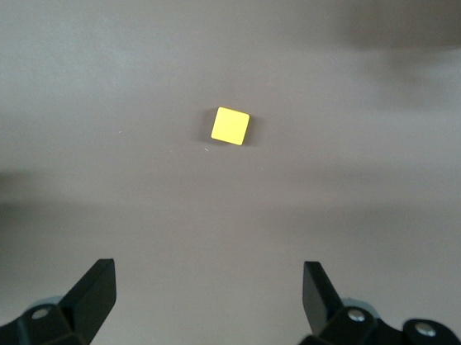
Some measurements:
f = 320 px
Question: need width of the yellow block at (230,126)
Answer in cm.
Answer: Somewhere near 4.9 centimeters.

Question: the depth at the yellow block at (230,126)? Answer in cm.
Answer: 49.7 centimeters.

